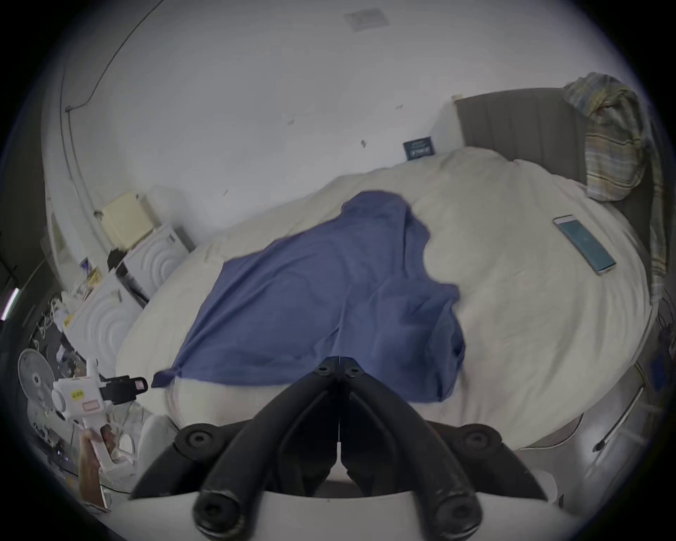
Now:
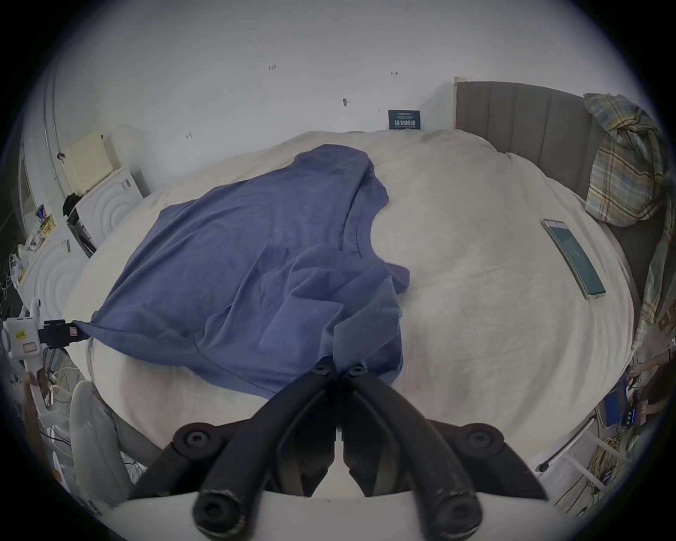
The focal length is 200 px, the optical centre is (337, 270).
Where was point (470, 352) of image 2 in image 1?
[509, 332]
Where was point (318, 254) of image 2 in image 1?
[393, 285]
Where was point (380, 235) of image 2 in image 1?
[431, 263]
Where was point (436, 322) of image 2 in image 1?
[483, 317]
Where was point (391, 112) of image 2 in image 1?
[406, 144]
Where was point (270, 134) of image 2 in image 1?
[302, 183]
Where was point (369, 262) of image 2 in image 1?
[430, 286]
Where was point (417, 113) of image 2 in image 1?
[429, 139]
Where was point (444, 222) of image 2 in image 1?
[476, 243]
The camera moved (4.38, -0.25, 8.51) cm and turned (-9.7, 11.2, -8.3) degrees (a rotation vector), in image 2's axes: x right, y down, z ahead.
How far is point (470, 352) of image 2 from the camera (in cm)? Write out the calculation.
Match in image 1: (509, 332)
Lens distortion: too large to triangulate
Estimated depth ≈ 13.6 cm
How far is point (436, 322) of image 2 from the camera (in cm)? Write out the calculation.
Match in image 1: (483, 317)
Lens distortion: too large to triangulate
Estimated depth ≈ 16.1 cm
